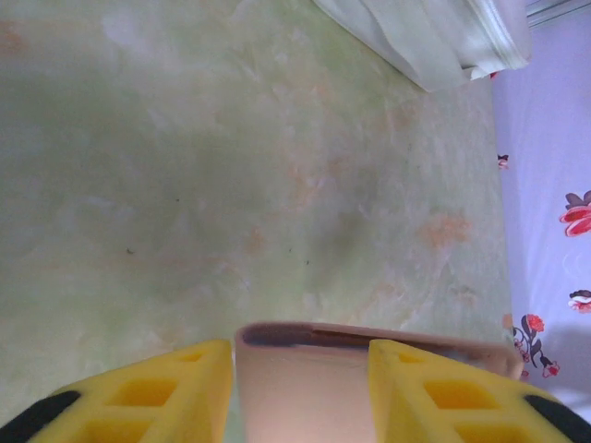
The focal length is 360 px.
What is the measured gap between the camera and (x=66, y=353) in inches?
4.77

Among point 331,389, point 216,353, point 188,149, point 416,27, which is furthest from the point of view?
point 416,27

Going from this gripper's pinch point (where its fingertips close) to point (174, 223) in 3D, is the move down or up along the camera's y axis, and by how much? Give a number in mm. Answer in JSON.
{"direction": "up", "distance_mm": 29}

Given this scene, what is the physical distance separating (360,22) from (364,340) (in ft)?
0.778

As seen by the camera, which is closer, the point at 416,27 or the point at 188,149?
the point at 188,149

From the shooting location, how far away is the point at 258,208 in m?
0.192

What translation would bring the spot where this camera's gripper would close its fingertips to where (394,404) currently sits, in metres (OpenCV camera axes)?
(0.018, 0.006, -0.025)

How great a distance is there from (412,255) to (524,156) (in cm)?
46.8

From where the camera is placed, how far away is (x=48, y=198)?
121mm

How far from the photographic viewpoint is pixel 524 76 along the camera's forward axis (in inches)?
25.76

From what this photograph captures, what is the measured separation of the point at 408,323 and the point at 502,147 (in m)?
0.517

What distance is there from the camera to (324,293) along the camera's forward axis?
8.97 inches

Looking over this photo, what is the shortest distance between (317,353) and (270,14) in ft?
0.639

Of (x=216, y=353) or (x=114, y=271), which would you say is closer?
(x=216, y=353)

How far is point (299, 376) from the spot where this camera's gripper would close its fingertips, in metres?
0.024

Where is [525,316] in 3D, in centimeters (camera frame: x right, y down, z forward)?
(40.6, 16.7, 63.3)

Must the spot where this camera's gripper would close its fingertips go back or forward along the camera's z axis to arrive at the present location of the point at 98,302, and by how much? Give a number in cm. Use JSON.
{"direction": "forward", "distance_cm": 3.5}

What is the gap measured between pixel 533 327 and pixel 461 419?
0.707 metres

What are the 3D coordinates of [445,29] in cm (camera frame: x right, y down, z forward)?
(10.8, -13.9, 25.9)

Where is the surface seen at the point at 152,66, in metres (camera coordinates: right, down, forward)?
(-0.061, -0.066, 0.154)

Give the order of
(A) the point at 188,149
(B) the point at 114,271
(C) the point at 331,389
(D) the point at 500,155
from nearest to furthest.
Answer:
1. (C) the point at 331,389
2. (B) the point at 114,271
3. (A) the point at 188,149
4. (D) the point at 500,155

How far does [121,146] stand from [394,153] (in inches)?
9.44

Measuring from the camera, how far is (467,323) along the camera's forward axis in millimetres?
425

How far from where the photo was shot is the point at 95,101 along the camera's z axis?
0.444 feet

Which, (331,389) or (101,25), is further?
(101,25)

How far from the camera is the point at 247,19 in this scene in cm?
19.9

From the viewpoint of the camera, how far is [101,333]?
0.129 metres
